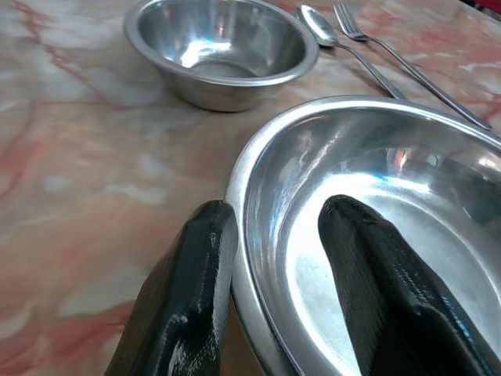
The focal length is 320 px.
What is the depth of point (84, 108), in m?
0.196
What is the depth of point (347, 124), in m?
0.160
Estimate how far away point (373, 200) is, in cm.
17.9
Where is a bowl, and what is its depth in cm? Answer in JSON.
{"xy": [225, 54], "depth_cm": 23.3}
